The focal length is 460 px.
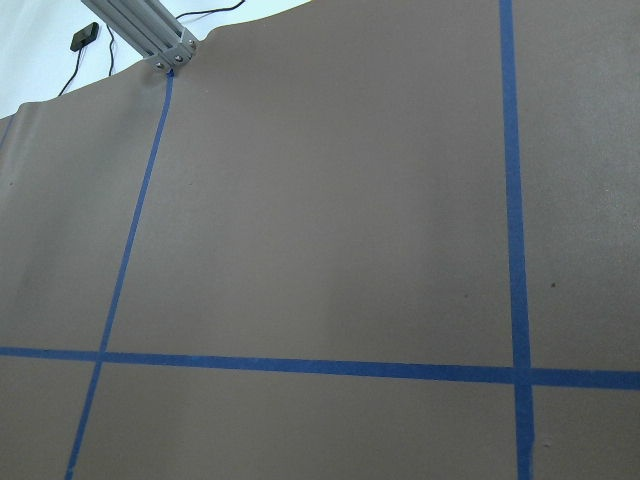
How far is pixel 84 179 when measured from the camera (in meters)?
0.606

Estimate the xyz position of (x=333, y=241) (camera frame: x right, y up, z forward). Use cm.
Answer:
(1.1, -0.3, 38.6)

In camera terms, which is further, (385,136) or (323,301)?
(385,136)

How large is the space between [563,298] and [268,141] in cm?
30.5

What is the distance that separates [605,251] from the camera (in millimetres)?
287

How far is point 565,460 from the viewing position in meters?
0.258

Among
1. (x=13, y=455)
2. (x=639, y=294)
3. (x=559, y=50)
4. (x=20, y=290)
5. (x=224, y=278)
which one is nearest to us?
(x=639, y=294)

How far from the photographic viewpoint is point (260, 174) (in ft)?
1.497

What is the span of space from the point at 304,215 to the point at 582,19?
269 mm

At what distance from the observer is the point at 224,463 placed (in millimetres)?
357

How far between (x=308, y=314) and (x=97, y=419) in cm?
24.0

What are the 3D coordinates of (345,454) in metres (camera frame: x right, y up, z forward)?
(0.017, -0.149, 0.317)

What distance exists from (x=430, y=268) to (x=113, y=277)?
350 mm

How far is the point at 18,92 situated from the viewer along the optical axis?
3.603ft

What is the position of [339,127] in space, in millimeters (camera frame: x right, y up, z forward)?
(18, 104, 430)

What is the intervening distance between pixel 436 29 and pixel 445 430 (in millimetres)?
337

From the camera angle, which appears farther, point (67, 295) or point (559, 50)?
point (67, 295)

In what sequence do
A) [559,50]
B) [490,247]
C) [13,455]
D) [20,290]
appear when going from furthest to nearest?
1. [20,290]
2. [13,455]
3. [559,50]
4. [490,247]

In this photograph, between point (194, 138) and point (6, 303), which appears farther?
point (6, 303)

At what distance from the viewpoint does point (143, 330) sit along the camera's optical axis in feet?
1.485

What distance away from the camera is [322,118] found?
445 millimetres

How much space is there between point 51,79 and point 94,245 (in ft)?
2.305

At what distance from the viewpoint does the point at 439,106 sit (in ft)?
1.269
